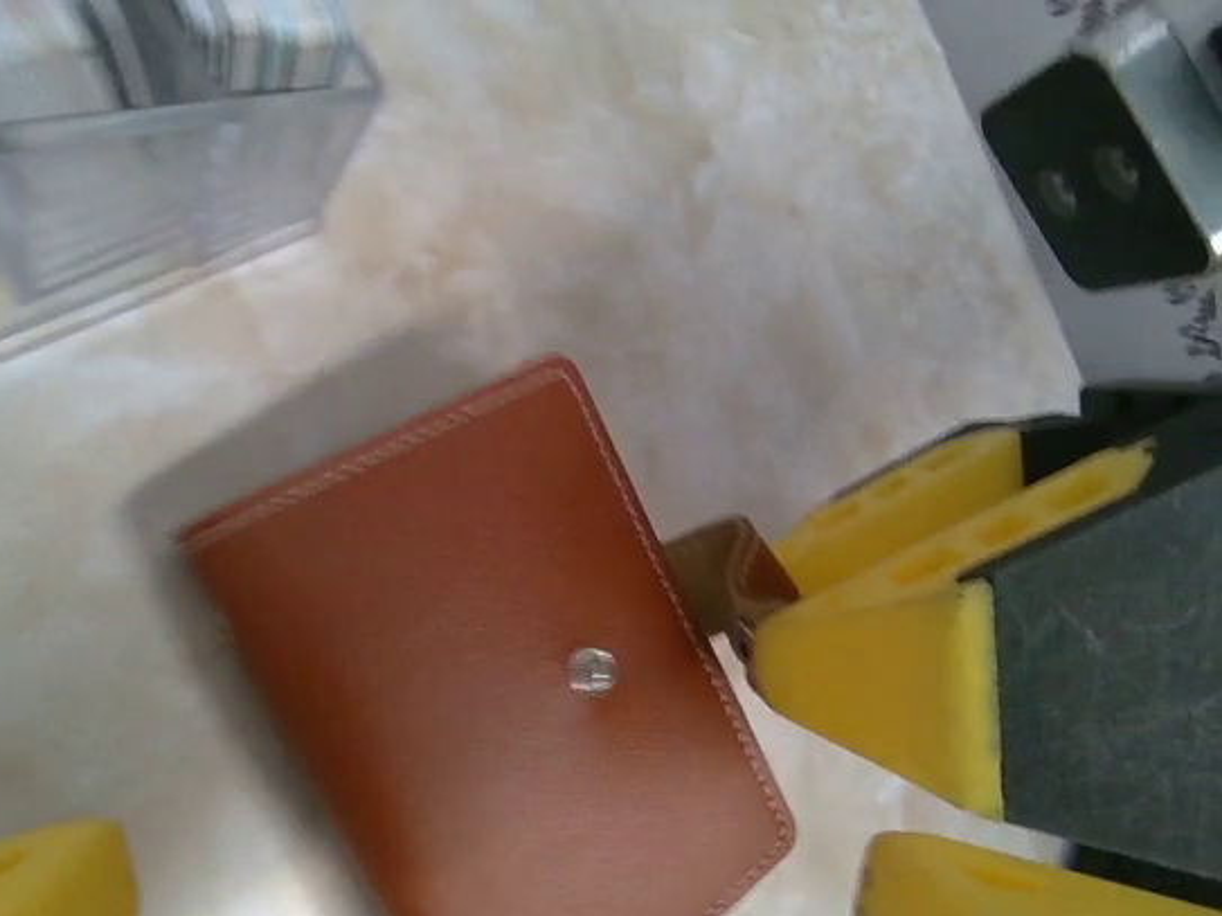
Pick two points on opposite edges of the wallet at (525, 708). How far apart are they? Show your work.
True size ≈ 8.9 cm
Edges: (333, 819), (776, 565)
Size in the image = √((776 − 333)² + (819 − 565)²) = 511 px
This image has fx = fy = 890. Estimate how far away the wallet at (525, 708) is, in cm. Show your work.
Distance = focal length × true size / size in the image = 890 × 8.9 / 511 = 15.5 cm
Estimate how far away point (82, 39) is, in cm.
7.9
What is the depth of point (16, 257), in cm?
10.6
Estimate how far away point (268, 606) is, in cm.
13.8
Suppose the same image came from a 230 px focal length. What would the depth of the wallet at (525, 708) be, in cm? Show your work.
Distance = focal length × true size / size in the image = 230 × 8.9 / 511 = 4.0 cm
